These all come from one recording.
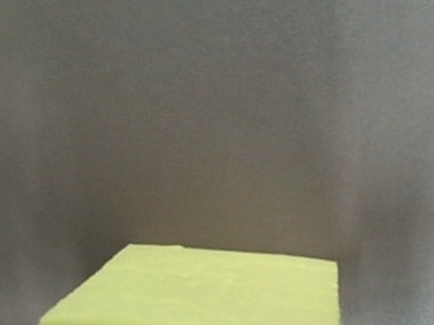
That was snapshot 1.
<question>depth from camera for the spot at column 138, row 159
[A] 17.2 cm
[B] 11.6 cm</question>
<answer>A</answer>
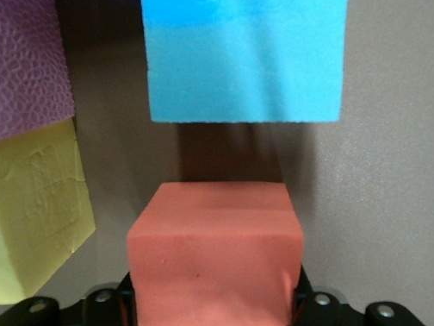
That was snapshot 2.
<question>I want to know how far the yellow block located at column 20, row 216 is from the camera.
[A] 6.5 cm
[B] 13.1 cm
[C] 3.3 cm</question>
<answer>B</answer>
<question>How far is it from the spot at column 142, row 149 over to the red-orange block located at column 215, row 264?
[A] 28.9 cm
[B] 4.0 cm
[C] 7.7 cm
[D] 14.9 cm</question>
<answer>C</answer>
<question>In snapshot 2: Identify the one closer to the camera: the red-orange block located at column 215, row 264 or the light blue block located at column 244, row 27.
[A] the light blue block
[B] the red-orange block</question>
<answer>A</answer>
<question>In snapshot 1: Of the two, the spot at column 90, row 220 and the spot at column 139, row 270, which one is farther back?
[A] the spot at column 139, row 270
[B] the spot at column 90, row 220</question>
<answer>B</answer>
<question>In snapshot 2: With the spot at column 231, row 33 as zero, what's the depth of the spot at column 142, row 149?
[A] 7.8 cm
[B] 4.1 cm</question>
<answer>A</answer>
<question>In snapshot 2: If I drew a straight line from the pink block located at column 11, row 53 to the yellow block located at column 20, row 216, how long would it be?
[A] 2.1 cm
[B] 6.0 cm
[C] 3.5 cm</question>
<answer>B</answer>
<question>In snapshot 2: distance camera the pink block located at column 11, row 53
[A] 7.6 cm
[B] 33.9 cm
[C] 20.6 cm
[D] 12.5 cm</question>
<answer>D</answer>
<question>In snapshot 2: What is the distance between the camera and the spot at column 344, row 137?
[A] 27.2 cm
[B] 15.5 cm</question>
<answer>B</answer>
